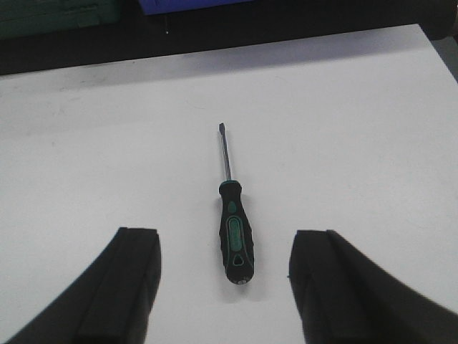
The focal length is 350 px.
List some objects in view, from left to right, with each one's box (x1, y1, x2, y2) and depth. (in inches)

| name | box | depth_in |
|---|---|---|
| dark green plastic box | [0, 0, 121, 39] | 22.6 |
| black green screwdriver | [219, 123, 254, 285] | 13.2 |

